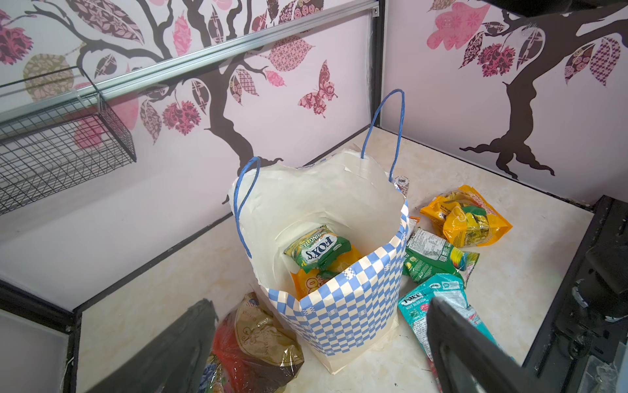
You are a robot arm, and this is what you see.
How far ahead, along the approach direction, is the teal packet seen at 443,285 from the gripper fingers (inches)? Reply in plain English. Projected onto the approach axis, the distance from the fingertips to the teal packet seen at 443,285 comes to 10 inches.
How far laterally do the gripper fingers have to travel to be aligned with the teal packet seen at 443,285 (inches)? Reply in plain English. In the left-right direction, the teal packet seen at 443,285 is displaced from the claw by 10 inches right.
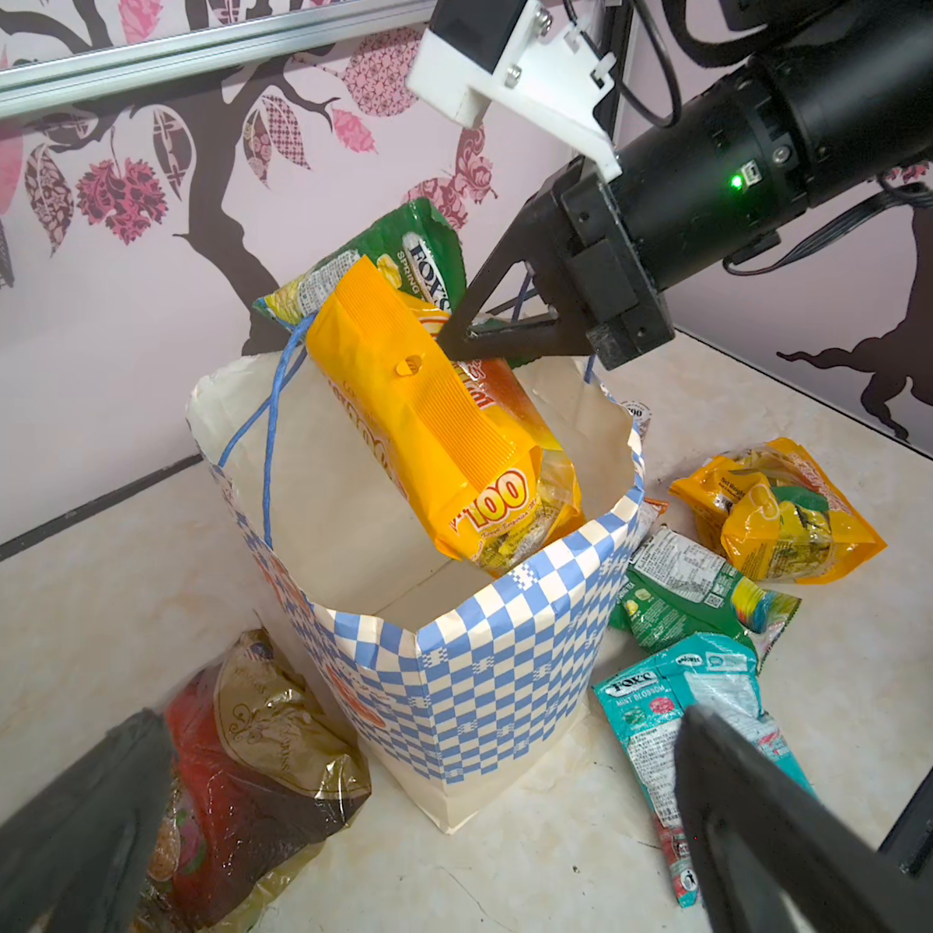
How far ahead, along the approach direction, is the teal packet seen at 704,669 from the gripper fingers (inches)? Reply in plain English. Projected onto the approach axis, the distance from the fingertips to the teal packet seen at 704,669 comes to 10 inches.
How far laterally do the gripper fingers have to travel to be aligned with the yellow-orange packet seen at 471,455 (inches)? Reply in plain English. In the left-right direction, the yellow-orange packet seen at 471,455 is displaced from the claw by 1 inch right.
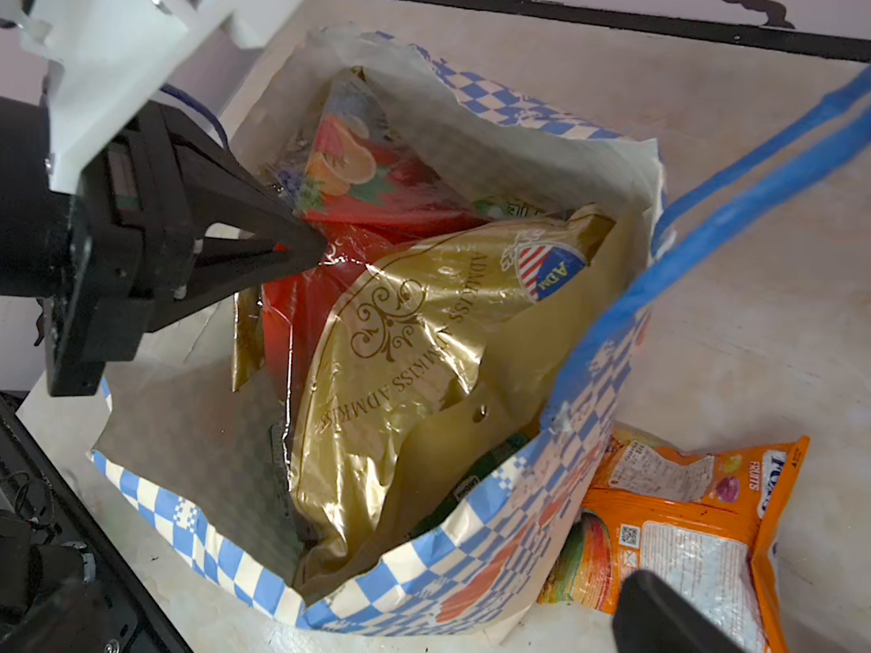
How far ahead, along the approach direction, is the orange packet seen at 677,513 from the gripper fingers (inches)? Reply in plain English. Projected onto the approach axis, the distance from the fingertips to the orange packet seen at 677,513 comes to 7 inches.
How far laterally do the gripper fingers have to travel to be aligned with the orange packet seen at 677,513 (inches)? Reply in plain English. In the left-right direction, the orange packet seen at 677,513 is displaced from the claw by 8 inches right.
